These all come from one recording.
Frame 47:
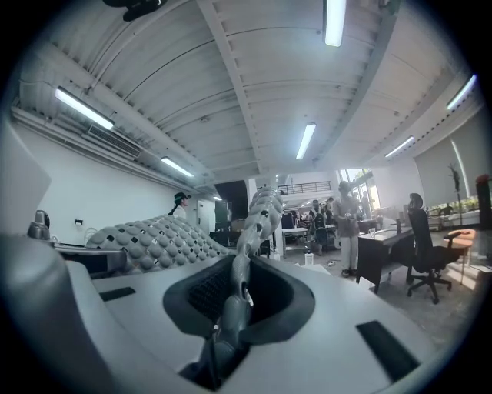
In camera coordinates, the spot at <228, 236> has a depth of 332cm.
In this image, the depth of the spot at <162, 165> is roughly 291cm.
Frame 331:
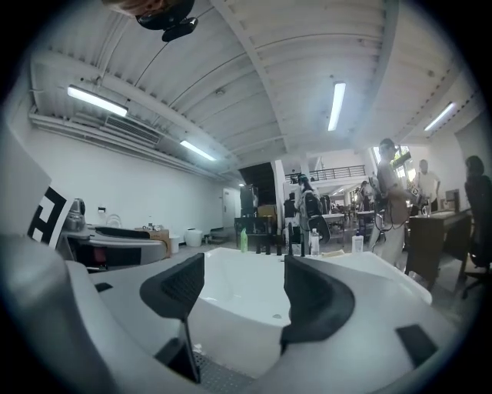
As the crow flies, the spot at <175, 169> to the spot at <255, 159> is 255cm.
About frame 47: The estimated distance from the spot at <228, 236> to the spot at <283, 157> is 279cm.
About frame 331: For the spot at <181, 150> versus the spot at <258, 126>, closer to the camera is the spot at <258, 126>.
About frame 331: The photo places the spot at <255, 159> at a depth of 357cm.
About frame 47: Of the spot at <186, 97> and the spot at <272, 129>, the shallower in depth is the spot at <186, 97>.
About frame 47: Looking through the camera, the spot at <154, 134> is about 163cm away.
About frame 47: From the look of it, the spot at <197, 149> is 250cm from the camera.
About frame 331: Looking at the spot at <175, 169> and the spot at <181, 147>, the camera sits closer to the spot at <181, 147>.
